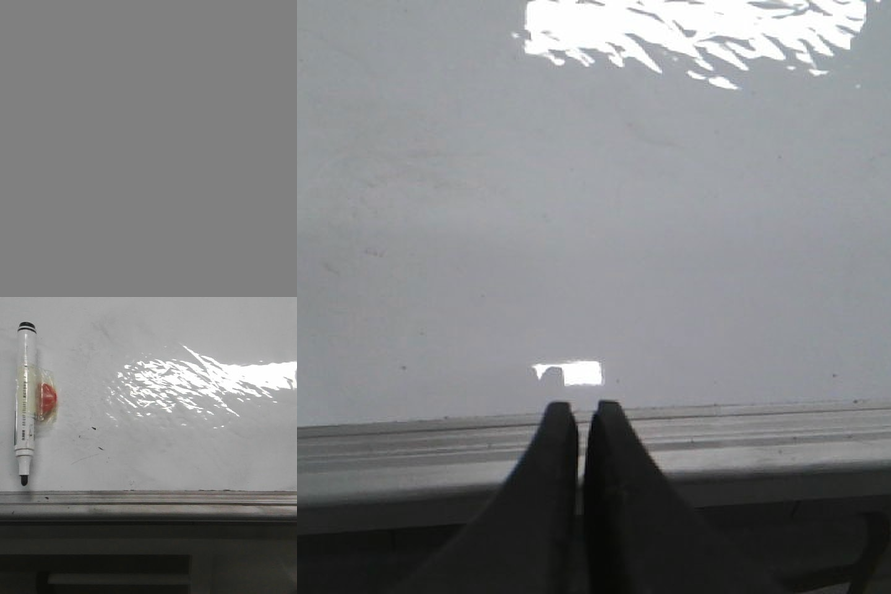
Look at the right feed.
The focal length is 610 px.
sensor-to-grey metal ledge at pixel column 377, row 449 distance: 0.16 metres.
further back: the surface at column 533, row 127 or the surface at column 324, row 392: The surface at column 533, row 127.
depth reading for the surface at column 719, row 140: 0.21 metres.
camera-to-surface at column 607, row 108 distance: 0.21 metres.
the surface at column 475, row 226 depth: 0.20 metres.
the grey metal ledge at pixel column 377, row 449 ↔ the surface at column 607, row 108 distance: 0.13 metres.
Euclidean the surface at column 527, row 58–the surface at column 530, row 241: 0.06 metres.
the surface at column 527, row 58 distance to camera: 0.20 metres.
